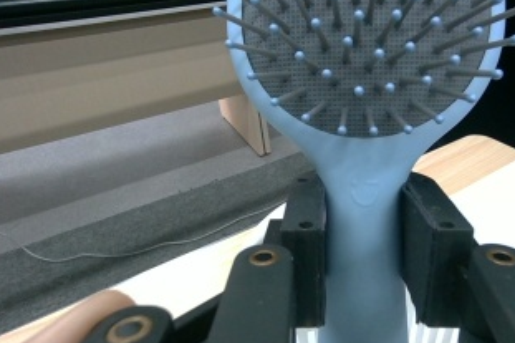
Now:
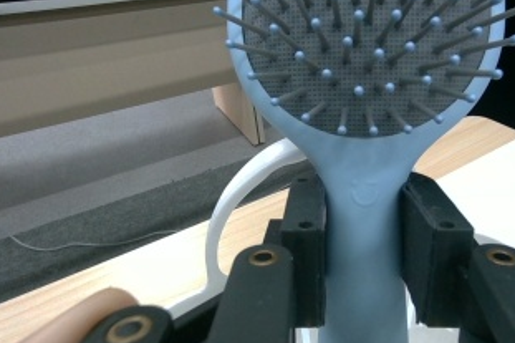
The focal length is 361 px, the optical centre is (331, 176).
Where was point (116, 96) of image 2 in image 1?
[125, 110]
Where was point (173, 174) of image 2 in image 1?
[180, 185]
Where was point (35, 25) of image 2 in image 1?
[49, 43]
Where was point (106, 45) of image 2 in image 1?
[116, 60]
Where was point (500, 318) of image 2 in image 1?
on the gripper
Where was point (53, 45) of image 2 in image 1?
[66, 61]
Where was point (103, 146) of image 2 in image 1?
[112, 157]
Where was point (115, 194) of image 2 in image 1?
[123, 205]
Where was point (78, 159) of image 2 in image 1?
[87, 171]
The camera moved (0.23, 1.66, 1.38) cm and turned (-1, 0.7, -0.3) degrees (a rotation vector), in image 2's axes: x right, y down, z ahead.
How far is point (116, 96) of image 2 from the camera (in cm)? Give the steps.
Same point in image 1: (125, 110)
Lens distortion: small
Without the rotation = (125, 110) rotated by (1, -0.7, 0.3) degrees = (119, 102)
Parallax in y = 102 - 96 = 6 px, too small to triangulate
Estimated depth ≈ 131.5 cm
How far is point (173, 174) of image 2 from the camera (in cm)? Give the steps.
Same point in image 1: (180, 185)
Lens distortion: small
Without the rotation = (180, 185) rotated by (1, -0.7, 0.3) degrees = (175, 178)
Parallax in y = 178 - 174 = 4 px, too small to triangulate
Estimated depth ≈ 157.1 cm
